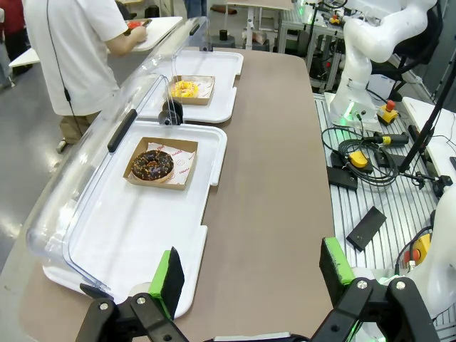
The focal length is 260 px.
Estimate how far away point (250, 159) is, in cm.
61.0
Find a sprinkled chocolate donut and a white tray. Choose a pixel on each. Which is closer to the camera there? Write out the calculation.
Sprinkled chocolate donut: at (152, 165), depth ≈ 55.0 cm
White tray: at (129, 222), depth ≈ 48.7 cm
Comparison: 48.7 < 55.0
Closer: white tray
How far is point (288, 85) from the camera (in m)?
0.849
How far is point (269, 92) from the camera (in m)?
0.808
